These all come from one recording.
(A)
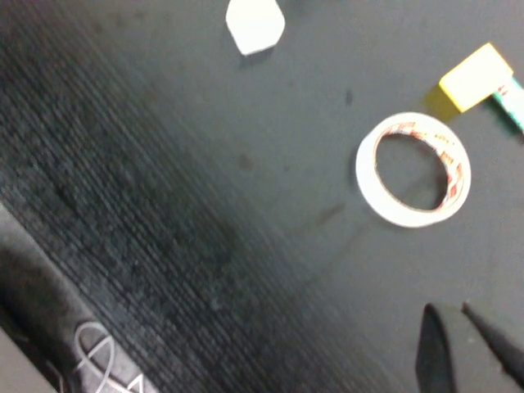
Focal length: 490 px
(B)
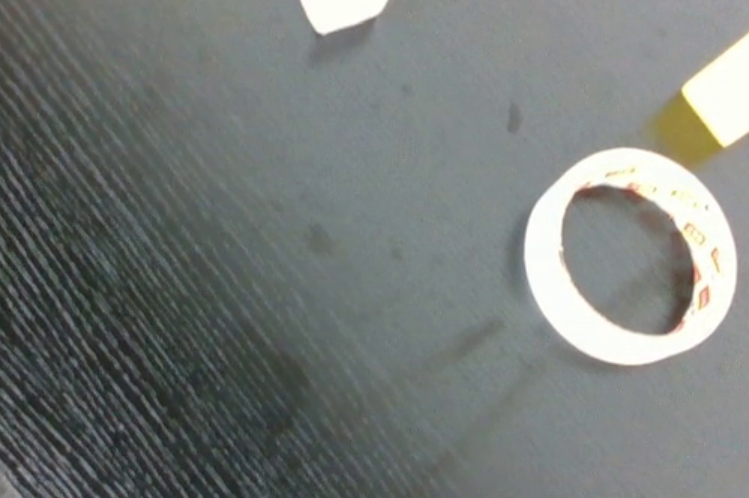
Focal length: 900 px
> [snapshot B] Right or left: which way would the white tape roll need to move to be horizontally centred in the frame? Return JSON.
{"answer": "left"}
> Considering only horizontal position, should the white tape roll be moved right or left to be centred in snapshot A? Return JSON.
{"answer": "left"}
